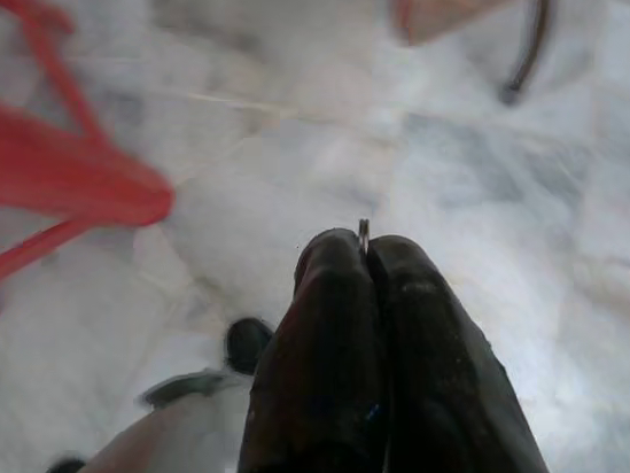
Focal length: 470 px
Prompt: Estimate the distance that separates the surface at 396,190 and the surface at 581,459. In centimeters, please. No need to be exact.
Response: 45 centimeters.

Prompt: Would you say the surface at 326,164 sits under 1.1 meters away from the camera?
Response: Yes.

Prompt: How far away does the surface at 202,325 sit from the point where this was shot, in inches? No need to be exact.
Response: 25 inches.

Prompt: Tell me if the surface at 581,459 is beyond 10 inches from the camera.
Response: Yes.

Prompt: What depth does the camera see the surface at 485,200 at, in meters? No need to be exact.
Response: 0.64 meters.

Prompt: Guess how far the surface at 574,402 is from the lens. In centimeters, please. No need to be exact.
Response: 63 centimeters.

